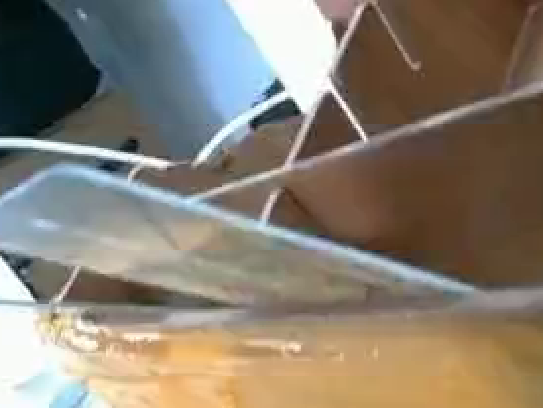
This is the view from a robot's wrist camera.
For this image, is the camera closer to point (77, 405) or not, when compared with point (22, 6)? Yes.
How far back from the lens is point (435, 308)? About 0.106m.
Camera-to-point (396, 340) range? About 0.116m.
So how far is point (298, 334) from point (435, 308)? About 0.034m.
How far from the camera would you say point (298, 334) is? About 0.135m.
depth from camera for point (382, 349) About 0.121m.
